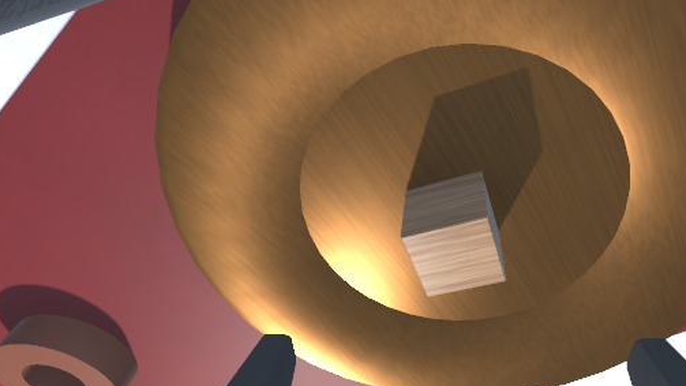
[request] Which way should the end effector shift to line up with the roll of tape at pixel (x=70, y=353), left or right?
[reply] left
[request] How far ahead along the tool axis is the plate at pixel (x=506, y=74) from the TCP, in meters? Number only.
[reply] 0.068
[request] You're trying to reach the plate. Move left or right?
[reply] right
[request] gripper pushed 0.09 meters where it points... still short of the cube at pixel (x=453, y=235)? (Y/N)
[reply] N
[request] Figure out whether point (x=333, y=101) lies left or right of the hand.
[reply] left
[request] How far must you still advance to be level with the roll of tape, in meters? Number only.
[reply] 0.065
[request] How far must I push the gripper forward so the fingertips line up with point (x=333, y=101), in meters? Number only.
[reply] 0.070
